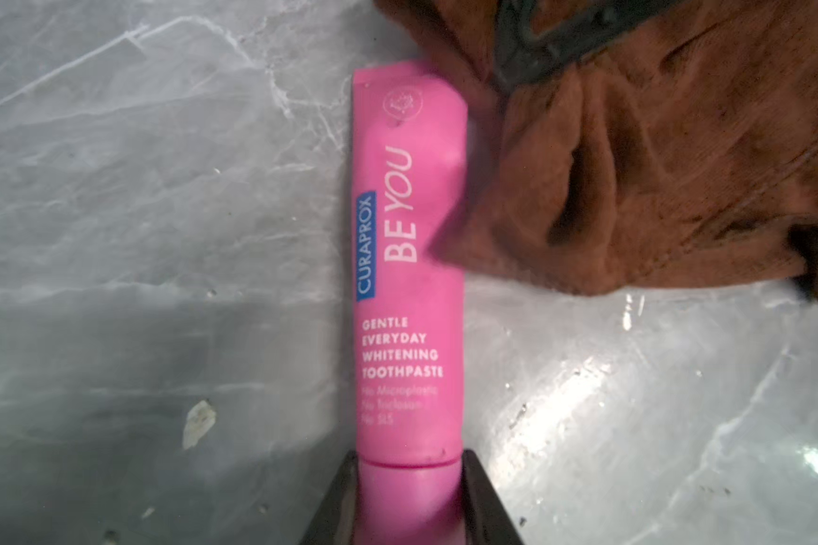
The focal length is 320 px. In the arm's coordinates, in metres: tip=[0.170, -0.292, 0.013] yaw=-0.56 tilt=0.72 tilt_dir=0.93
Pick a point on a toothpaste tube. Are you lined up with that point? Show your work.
Toothpaste tube: pixel (409, 304)
Where the gripper would land if it went straight down: (419, 464)
Error right in the picture ≈ -0.004 m
Error up in the picture ≈ 0.041 m
Picture right, in the arm's axes = (cos(yaw), sin(yaw)) = (cos(-0.56), sin(-0.56)) = (0.847, -0.531)
Picture up, in the arm's axes = (-sin(yaw), cos(yaw)) = (0.531, 0.847)
Move = error right × picture right + error up × picture up = -0.004 × (0.847, -0.531) + 0.041 × (0.531, 0.847) = (0.018, 0.037) m
Target = tip + move = (0.170, -0.292) + (0.018, 0.037) = (0.188, -0.255) m
Distance to move = √(0.018² + 0.037²) = 0.041 m
Lined up (within 0.02 m)? 0.041 ≥ 0.02, so no
